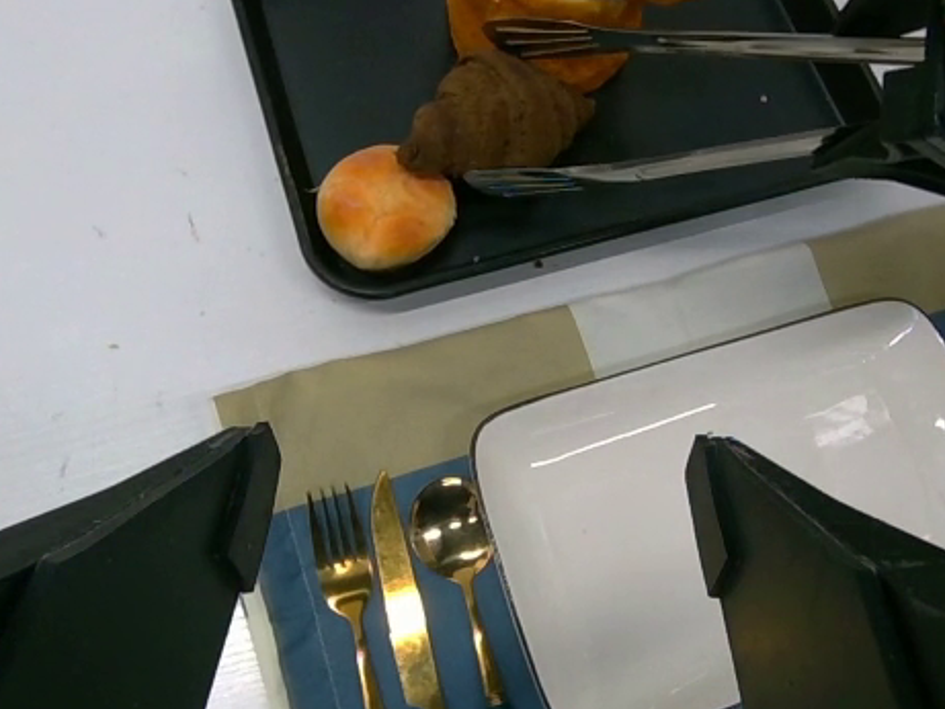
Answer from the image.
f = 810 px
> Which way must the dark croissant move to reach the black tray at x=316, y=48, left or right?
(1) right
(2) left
(2) left
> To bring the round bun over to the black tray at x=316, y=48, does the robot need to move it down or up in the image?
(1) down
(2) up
(2) up
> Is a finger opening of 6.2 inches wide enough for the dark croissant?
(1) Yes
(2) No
(1) Yes
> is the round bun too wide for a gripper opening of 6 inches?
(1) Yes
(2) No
(2) No
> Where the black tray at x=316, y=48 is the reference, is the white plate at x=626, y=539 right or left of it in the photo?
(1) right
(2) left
(1) right
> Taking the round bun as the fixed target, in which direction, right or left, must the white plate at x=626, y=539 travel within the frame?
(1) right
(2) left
(2) left
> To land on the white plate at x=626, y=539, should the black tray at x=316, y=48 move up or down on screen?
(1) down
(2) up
(1) down
